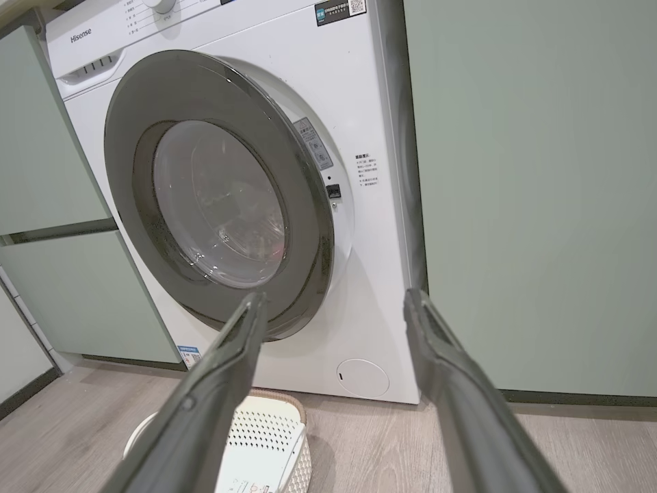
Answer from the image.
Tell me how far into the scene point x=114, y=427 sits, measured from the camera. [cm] 87
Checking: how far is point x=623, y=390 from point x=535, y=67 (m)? 0.55
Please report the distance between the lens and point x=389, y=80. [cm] 45
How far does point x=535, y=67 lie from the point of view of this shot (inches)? 16
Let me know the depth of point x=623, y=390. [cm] 55
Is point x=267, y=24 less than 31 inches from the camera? Yes.
